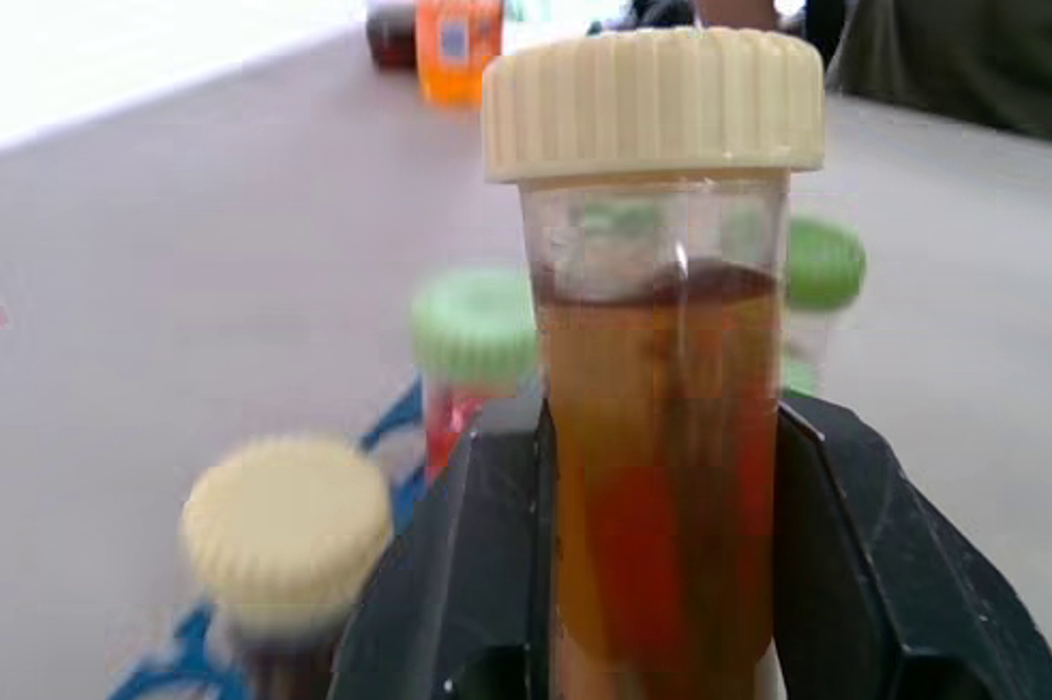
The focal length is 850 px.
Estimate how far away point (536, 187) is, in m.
0.08
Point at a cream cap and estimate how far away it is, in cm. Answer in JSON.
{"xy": [650, 101], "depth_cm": 7.1}
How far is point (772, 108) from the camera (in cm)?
7.3
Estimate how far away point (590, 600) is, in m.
0.09
